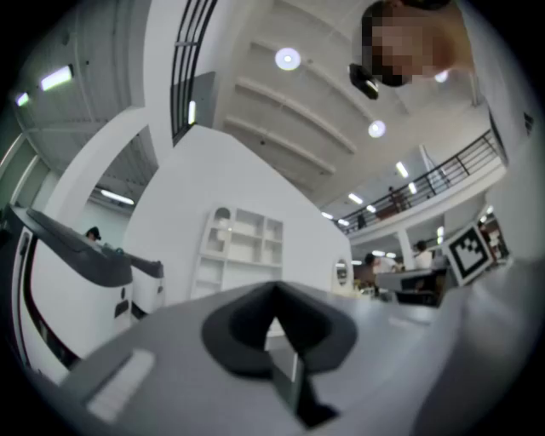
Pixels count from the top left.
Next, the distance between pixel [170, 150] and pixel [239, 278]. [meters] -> 2.23
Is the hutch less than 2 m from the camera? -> Yep.
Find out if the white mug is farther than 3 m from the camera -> Not visible.
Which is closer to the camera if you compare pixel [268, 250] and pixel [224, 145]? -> pixel [268, 250]
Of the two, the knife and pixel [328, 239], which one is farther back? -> Not in this picture.
